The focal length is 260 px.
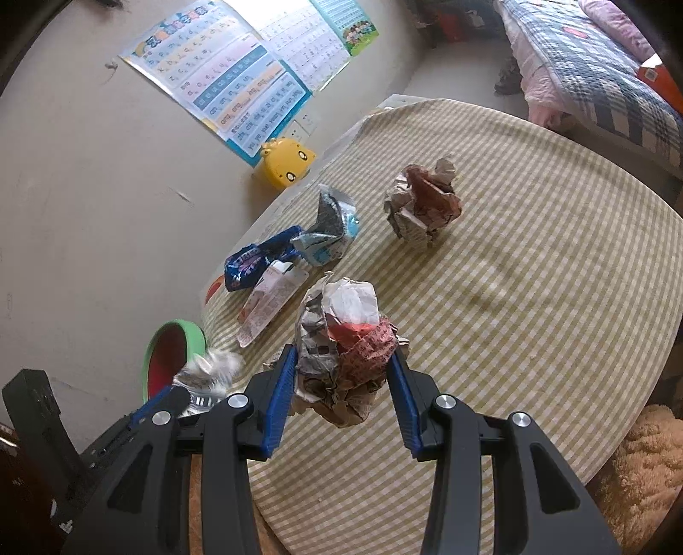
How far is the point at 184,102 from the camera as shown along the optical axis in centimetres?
46.7

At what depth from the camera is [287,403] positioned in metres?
0.10

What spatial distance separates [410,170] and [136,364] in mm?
761

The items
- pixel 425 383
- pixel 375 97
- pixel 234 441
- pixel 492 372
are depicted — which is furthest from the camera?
pixel 375 97

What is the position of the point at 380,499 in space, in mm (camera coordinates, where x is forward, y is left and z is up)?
(164, -31, -176)

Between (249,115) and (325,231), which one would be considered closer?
(325,231)

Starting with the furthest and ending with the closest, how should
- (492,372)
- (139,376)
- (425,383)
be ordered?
(139,376), (492,372), (425,383)

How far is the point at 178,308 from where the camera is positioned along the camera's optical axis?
2.011 feet

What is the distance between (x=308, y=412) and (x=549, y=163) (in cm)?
36.7

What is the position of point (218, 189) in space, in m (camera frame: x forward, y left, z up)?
(0.632, 0.343, 0.270)

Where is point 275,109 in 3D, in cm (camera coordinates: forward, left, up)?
(68.7, 21.7, 57.4)

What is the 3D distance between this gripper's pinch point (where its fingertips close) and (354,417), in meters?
0.04

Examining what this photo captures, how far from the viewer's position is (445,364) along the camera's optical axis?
190 millimetres

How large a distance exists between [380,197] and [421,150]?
0.293ft

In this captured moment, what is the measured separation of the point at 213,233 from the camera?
65.4 centimetres

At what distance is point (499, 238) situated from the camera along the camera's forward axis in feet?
0.67

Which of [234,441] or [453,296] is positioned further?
[453,296]

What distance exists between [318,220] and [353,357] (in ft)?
0.61

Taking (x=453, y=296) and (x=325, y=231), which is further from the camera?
(x=325, y=231)

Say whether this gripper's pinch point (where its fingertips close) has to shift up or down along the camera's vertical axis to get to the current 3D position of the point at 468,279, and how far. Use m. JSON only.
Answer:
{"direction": "up", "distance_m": 0.044}

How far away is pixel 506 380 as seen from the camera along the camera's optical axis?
0.522 feet

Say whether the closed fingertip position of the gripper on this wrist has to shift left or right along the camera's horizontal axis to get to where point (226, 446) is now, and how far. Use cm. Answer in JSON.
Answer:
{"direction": "left", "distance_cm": 3.3}

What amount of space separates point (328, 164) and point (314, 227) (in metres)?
0.18

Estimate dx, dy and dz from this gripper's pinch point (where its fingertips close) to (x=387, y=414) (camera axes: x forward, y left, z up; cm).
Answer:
(6.8, -3.7, -6.9)

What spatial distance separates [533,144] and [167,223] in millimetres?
745

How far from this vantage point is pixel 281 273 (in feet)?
0.93

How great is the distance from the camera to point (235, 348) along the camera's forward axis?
0.32m
